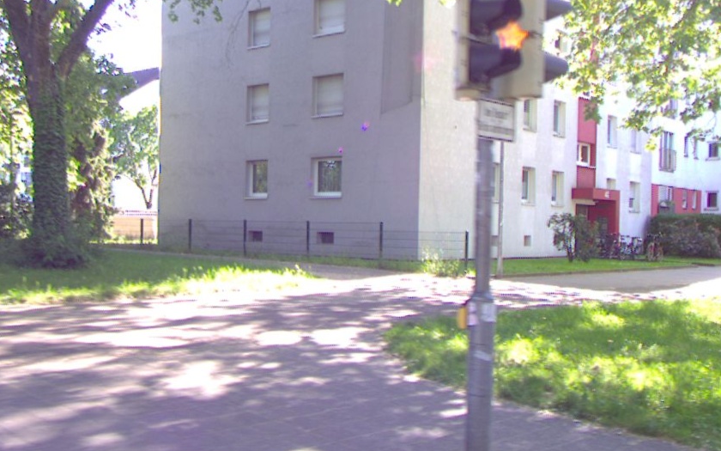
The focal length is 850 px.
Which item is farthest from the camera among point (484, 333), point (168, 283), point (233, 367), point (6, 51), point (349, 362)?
point (6, 51)

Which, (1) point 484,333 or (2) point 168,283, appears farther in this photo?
(2) point 168,283

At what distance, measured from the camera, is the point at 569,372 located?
27.8 feet

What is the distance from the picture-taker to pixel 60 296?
12362 mm

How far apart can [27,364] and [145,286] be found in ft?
21.1

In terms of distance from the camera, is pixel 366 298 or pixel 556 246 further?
pixel 556 246

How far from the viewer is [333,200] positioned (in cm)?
2959

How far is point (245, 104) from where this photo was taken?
1269 inches

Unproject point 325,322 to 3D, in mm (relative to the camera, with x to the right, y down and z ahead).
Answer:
(-469, 1206, 11044)

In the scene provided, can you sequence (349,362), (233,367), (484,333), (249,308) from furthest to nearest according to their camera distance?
(249,308), (484,333), (349,362), (233,367)

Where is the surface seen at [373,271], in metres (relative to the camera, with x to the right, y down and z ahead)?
(0.26, 1.07, 20.49)

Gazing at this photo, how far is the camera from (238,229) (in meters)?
32.4

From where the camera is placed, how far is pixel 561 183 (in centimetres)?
3639

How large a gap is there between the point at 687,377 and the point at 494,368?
68.5 inches

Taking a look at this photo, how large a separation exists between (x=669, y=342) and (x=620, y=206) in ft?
94.1

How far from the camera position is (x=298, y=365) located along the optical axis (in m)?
8.17

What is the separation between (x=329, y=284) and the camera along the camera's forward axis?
16.9 metres

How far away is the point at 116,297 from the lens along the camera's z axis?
42.8 ft

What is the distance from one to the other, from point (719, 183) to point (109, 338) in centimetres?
4837

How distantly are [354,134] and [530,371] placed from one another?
21.6m

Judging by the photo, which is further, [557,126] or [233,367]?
[557,126]

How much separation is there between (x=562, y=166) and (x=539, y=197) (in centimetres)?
208

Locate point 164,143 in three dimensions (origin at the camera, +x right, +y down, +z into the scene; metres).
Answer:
(-8.24, -3.31, 34.99)
